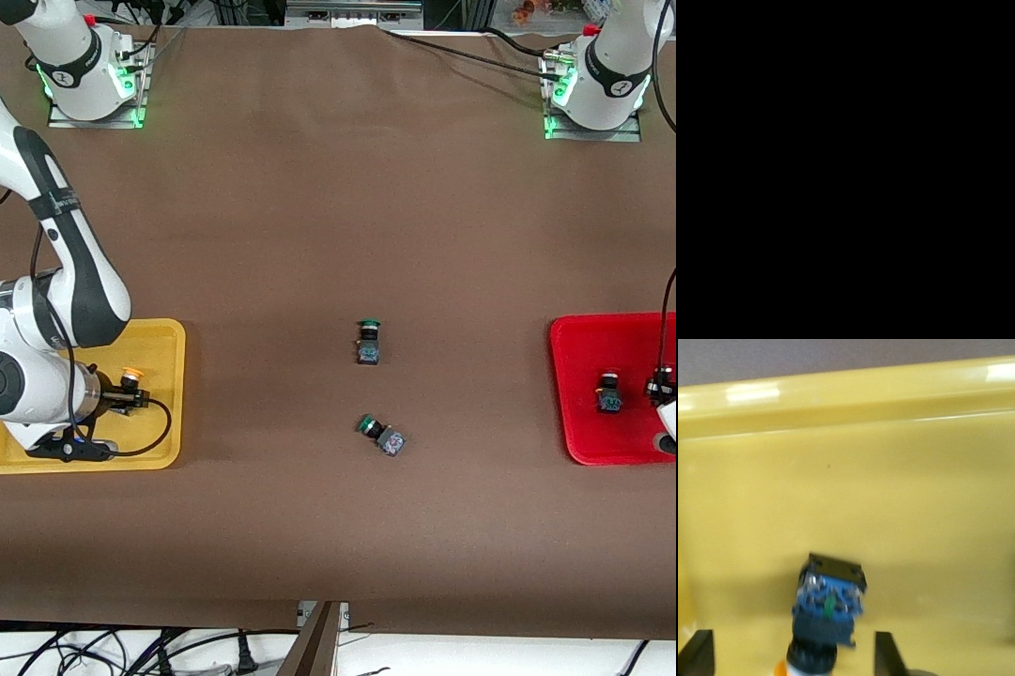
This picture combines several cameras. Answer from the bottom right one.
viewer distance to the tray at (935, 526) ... 8 in
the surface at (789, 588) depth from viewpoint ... 9 in
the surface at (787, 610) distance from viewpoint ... 9 in
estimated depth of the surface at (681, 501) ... 8 in
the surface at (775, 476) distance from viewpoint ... 8 in
